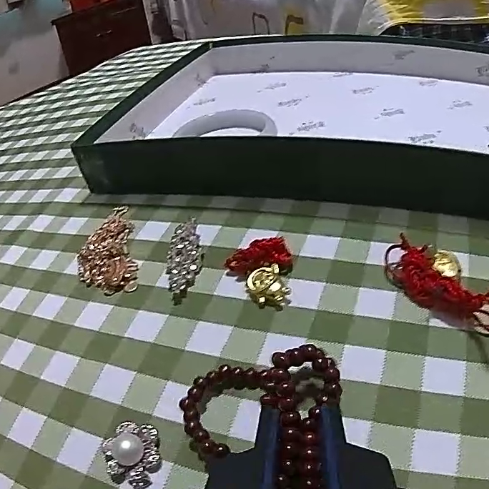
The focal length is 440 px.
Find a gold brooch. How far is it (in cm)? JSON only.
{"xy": [268, 287], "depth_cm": 17.1}
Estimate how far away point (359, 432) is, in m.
0.135
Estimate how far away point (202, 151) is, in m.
0.205
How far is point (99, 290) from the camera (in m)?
0.189
